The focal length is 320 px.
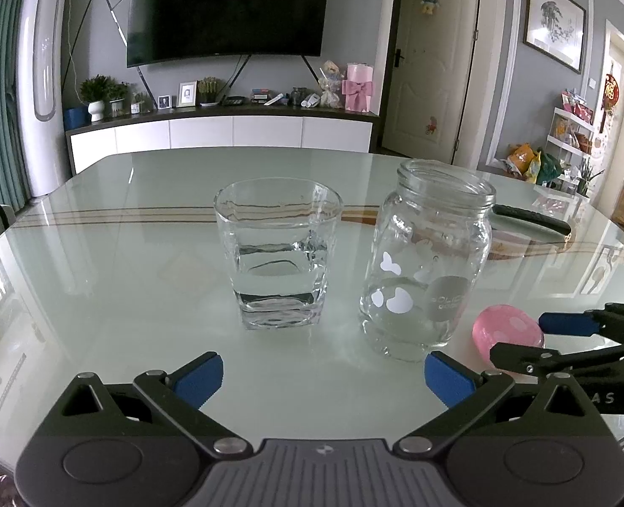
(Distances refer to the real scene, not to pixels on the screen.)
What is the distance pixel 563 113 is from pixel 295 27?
2.167 metres

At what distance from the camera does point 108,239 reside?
310mm

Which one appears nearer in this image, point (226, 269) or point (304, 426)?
point (304, 426)

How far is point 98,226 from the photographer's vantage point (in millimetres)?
339

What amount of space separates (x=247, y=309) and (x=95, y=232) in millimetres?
265

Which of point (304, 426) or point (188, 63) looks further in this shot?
point (188, 63)

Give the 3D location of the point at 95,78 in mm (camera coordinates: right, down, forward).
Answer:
(-1404, -1186, 1463)

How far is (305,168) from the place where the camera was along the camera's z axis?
556 millimetres

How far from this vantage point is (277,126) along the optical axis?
1.615 m

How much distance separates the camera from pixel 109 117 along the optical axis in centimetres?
160.0

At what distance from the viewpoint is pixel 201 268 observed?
0.273 meters

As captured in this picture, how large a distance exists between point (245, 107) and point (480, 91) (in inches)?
68.98

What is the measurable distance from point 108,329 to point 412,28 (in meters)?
3.040

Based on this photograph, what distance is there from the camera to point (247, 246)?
170 millimetres

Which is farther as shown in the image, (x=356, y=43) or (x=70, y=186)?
(x=356, y=43)

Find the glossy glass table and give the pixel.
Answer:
[110, 262]

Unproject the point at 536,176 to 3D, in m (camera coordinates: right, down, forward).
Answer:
(1.757, -0.654, 1.993)

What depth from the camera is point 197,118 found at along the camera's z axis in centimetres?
153.0

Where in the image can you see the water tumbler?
(279, 257)
